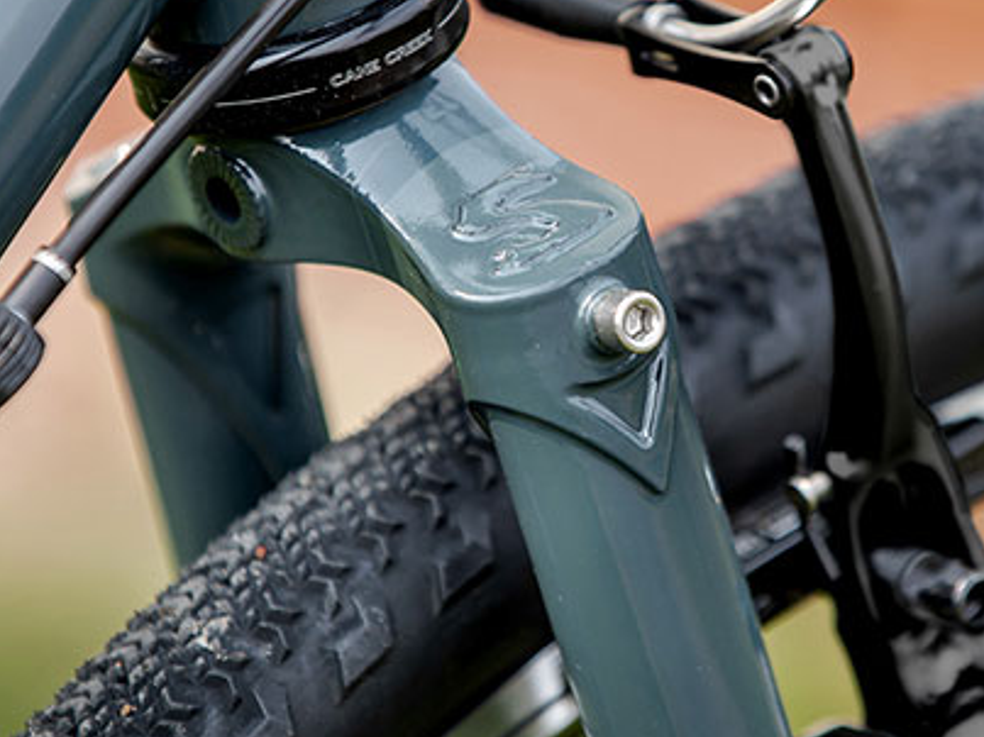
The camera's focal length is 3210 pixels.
**Question:** From this vantage point, how far off is the black brake caliper?
A: 1896 mm B: 445 mm C: 918 mm D: 3915 mm
**Answer:** B

**Question:** What is the true length of the headset spacer, not its size in pixels?
A: 76 mm B: 42 mm
**Answer:** B

**Question:** How far is the headset spacer at pixel [325, 59] to the black brake caliper at pixel [882, 486]?
A: 101 mm B: 21 mm C: 60 mm D: 36 mm
**Answer:** A

